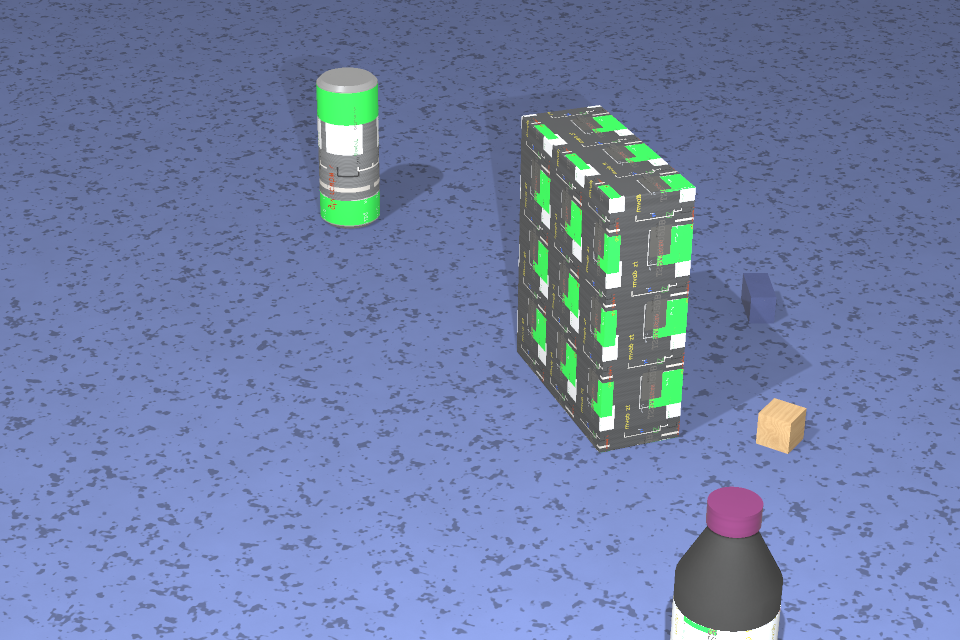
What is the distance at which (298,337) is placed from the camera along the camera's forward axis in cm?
151.8

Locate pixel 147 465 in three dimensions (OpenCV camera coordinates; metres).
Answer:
(-0.234, 0.102, 1.351)

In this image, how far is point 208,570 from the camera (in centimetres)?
124.1

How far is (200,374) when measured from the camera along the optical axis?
1.465 metres

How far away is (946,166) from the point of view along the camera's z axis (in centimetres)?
182.9

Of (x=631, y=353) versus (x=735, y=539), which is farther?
(x=631, y=353)

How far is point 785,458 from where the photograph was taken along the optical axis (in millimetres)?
1367

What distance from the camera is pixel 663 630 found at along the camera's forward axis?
3.901 feet

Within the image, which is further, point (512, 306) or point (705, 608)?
point (512, 306)

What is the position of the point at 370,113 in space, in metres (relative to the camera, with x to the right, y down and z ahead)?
(-0.094, -0.178, 1.651)

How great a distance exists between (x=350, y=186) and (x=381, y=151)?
0.602 ft

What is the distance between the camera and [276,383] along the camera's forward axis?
4.770 ft

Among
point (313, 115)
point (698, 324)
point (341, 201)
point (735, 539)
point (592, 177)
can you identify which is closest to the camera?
point (735, 539)

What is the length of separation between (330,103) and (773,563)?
73.4 cm

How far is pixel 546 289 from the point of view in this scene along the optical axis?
141.6cm

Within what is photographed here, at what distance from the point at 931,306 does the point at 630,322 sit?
1.193 ft

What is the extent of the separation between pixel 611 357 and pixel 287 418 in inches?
9.79

